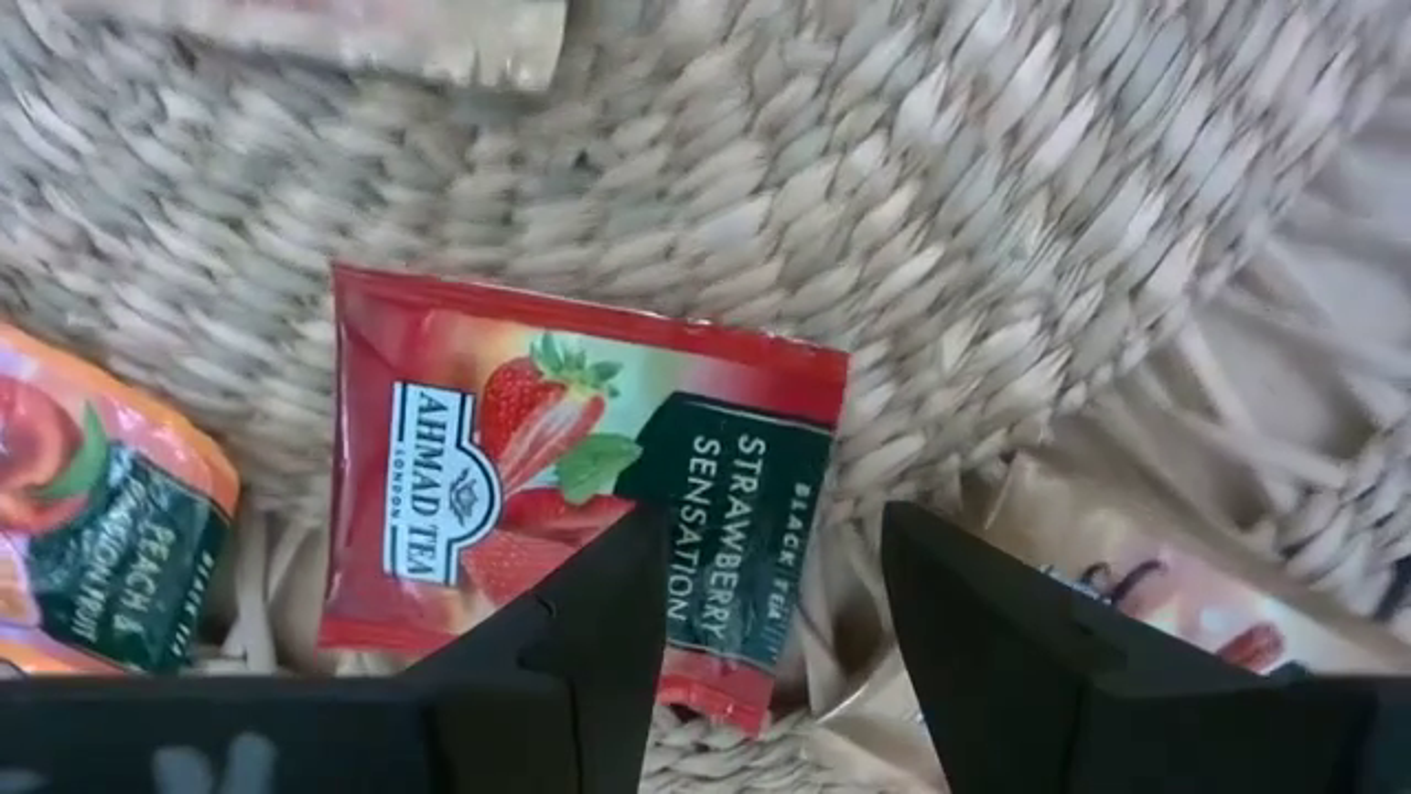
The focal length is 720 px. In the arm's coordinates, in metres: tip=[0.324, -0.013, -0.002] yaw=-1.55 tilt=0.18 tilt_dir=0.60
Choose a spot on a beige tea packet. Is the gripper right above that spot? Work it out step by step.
Beige tea packet: at (468, 43)
Spot straight below the gripper: (777, 522)
Gap right in the picture ≈ -0.042 m
Gap up in the picture ≈ 0.068 m
Picture right, in the arm's axes = (cos(yaw), sin(yaw)) = (cos(-1.55), sin(-1.55)) = (0.021, -1.000)
Picture up, in the arm's axes = (-sin(yaw), cos(yaw)) = (1.000, 0.021)
Move = gap right × picture right + gap up × picture up = -0.042 × (0.021, -1.000) + 0.068 × (1.000, 0.021) = (0.067, 0.043) m
New position = tip + move = (0.324, -0.013) + (0.067, 0.043) = (0.391, 0.030) m
Length of the move = √(0.067² + 0.043²) = 0.080 m
Lined up (within 0.02 m)? 0.080 ≥ 0.02, so no
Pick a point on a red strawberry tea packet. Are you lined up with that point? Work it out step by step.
Red strawberry tea packet: at (541, 409)
Spot straight below the gripper: (777, 522)
Gap right in the picture ≈ -0.034 m
Gap up in the picture ≈ 0.019 m
Picture right, in the arm's axes = (cos(yaw), sin(yaw)) = (cos(-1.55), sin(-1.55)) = (0.021, -1.000)
Picture up, in the arm's axes = (-sin(yaw), cos(yaw)) = (1.000, 0.021)
Move = gap right × picture right + gap up × picture up = -0.034 × (0.021, -1.000) + 0.019 × (1.000, 0.021) = (0.018, 0.034) m
New position = tip + move = (0.324, -0.013) + (0.018, 0.034) = (0.342, 0.021) m
Length of the move = √(0.018² + 0.034²) = 0.038 m
Lined up (within 0.02 m)? 0.038 ≥ 0.02, so no
